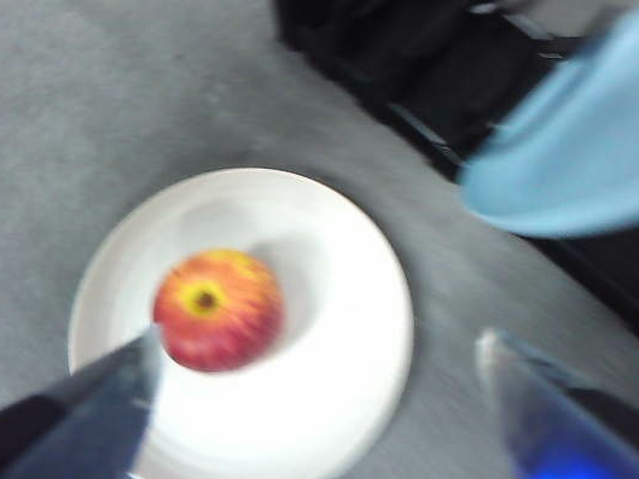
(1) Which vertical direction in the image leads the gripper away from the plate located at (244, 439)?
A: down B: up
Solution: B
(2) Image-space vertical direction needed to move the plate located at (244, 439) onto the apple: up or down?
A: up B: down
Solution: A
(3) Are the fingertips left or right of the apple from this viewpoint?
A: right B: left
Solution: A
